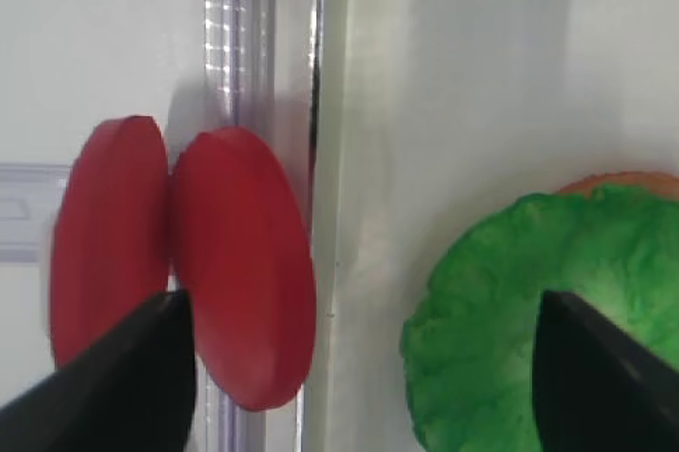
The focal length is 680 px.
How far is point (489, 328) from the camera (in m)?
0.23
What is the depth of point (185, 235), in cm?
20.3
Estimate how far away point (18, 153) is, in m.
0.23
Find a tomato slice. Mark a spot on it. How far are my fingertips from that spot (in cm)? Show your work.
Where the fingertips would meet: at (365, 317), depth ≈ 12.1 cm
Tomato slice: at (241, 256), depth ≈ 17.4 cm
Ahead = object depth - fingertip depth = 17.4 - 12.1 = 5.3 cm
Right of the fingertips ≈ -3.1 cm
Down from the fingertips ≈ -0.3 cm
Straight-line distance = sqrt(ahead^2 + right^2 + down^2) = sqrt(5.3^2 + (-3.1)^2 + (-0.3)^2) = 6.1 cm
